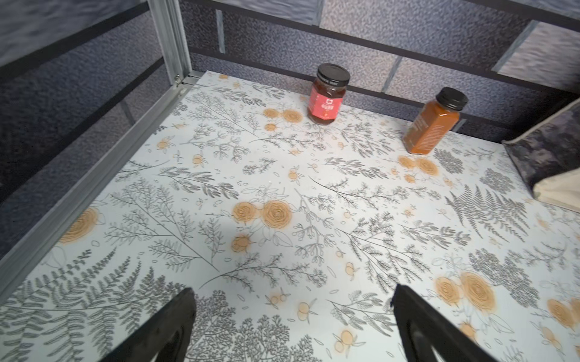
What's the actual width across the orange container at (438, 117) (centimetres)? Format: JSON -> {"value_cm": 5.3}
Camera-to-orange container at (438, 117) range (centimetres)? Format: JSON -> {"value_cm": 32.6}
